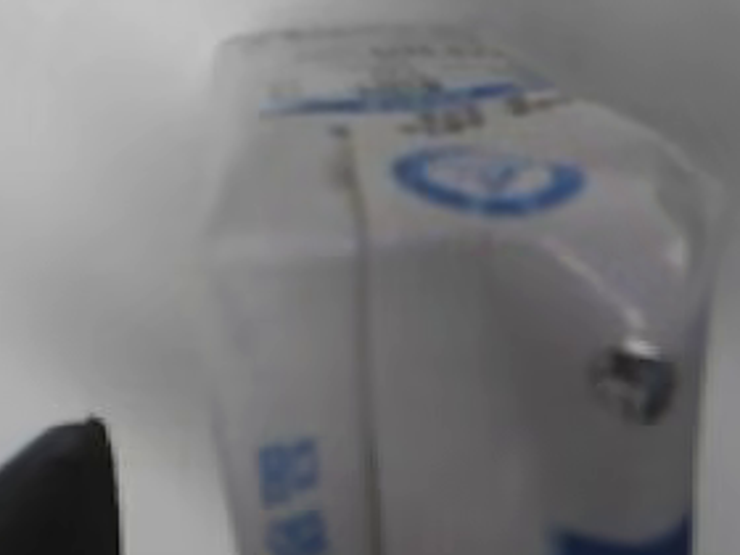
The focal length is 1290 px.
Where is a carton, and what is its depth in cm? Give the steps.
Position in the image: (471, 373)
Edges: (218, 436), (699, 436)
Apparent size = 699 − 218 = 481 px
Physical size ≈ 3.3 cm
Distance from the camera = focal length × physical size ÷ apparent size = 1290 × 3.3 ÷ 481 = 8.9 cm
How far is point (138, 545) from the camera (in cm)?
19.9
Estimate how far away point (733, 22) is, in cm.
19.6
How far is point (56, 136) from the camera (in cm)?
18.6
